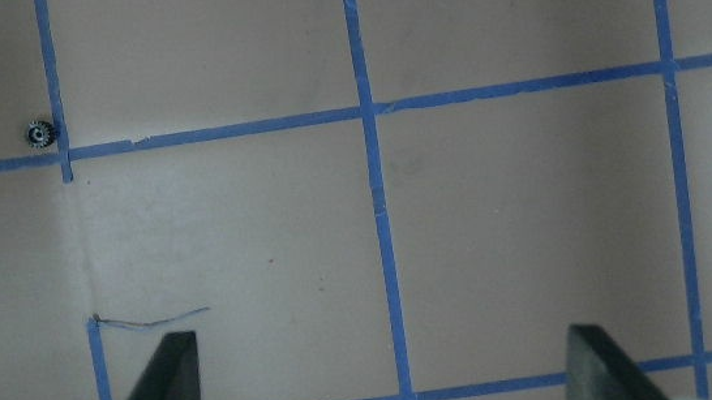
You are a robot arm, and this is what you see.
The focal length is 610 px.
**Question:** How far is it from the fingertips to the small dark toothed gear near (39, 136)?
**Answer:** about 41.2 cm

